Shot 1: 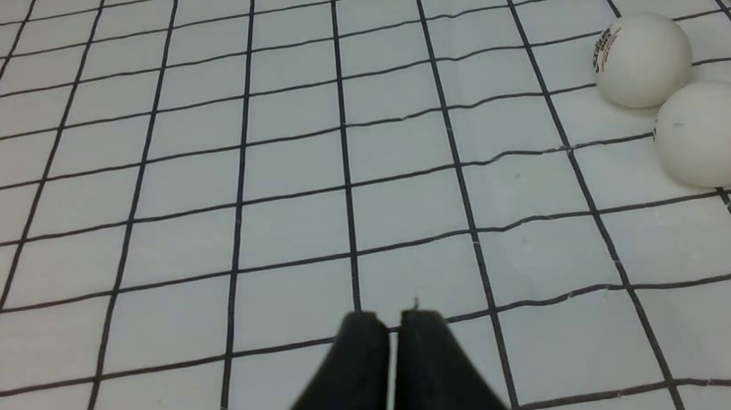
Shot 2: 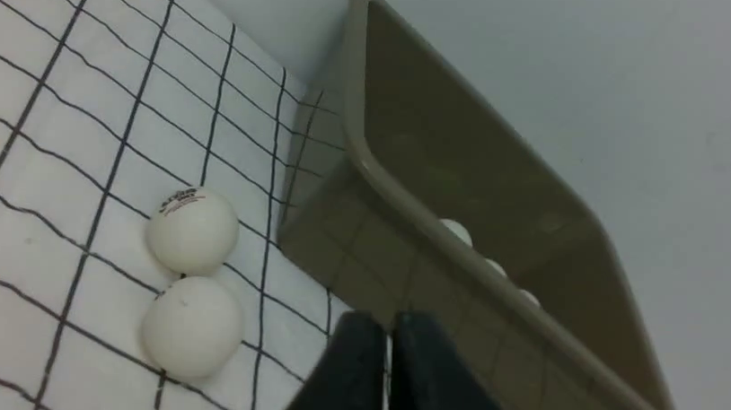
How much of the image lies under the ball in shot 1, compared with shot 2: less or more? more
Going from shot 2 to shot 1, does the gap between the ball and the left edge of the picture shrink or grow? grow
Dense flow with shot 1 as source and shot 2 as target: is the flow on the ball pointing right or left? left
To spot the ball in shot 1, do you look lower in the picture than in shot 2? no
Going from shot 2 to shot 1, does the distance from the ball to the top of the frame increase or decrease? decrease
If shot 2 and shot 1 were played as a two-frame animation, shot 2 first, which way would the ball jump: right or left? right
